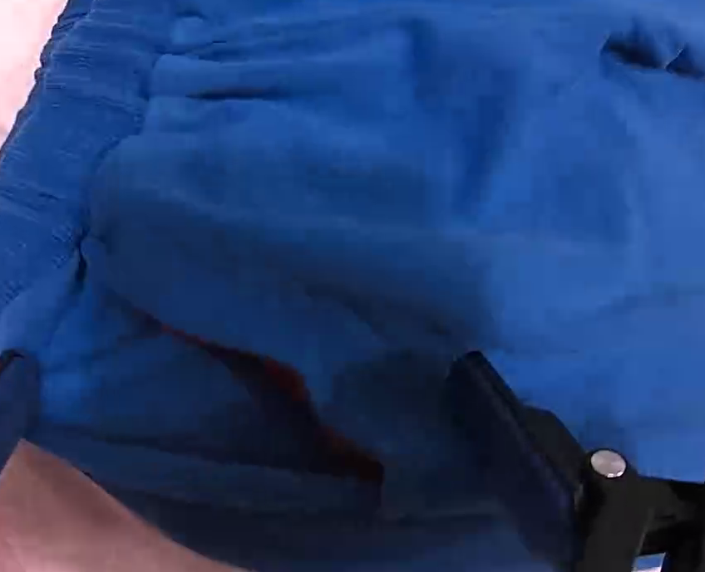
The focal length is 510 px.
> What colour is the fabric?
Blue
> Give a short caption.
Gripper over an elastic-waisted garment
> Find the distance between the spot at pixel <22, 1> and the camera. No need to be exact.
0.15 m
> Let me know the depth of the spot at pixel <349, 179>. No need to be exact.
0.12 m
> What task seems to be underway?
A gripper seems to be handling a piece of clothing with an elastic waistband.
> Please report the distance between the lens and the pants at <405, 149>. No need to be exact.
0.13 m
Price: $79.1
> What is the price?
$79.1
